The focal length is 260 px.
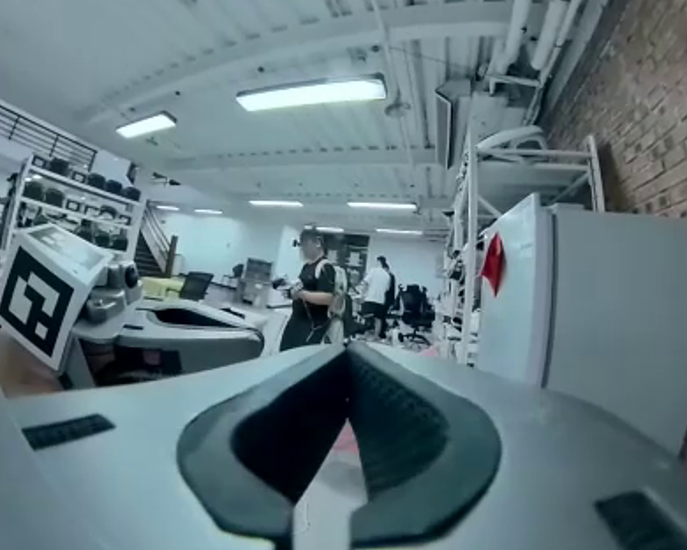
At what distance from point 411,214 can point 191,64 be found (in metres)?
3.679

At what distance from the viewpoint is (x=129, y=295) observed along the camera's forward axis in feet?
0.621

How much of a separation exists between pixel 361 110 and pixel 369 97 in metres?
0.910

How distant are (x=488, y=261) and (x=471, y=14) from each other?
4.740 ft

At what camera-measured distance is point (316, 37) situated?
128.6 cm

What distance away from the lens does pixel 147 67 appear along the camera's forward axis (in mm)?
1738

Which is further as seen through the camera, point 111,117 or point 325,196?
point 325,196

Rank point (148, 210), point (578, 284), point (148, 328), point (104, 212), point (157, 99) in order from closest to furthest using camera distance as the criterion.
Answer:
point (148, 328), point (578, 284), point (157, 99), point (104, 212), point (148, 210)

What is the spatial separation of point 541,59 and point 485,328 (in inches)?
55.60

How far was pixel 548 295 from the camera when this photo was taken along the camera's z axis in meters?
0.485

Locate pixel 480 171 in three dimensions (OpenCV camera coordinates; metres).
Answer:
(0.668, -0.475, 1.128)

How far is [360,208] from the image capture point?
434.2cm

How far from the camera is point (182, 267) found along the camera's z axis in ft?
16.844

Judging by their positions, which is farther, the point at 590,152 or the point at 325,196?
the point at 325,196

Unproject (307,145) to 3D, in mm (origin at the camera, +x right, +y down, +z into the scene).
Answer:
(-514, -1778, 3358)

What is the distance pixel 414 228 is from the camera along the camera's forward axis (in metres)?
4.360

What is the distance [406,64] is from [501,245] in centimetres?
181.2

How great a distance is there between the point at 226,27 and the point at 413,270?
4.441 m

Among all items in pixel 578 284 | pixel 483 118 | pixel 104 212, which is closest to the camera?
pixel 578 284

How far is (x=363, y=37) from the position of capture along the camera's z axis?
122.3 cm

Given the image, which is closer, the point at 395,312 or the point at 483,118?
the point at 483,118

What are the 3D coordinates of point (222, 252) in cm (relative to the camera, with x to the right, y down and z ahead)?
(-247.4, -38.4, 519.8)

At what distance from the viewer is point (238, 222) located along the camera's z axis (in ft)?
16.985
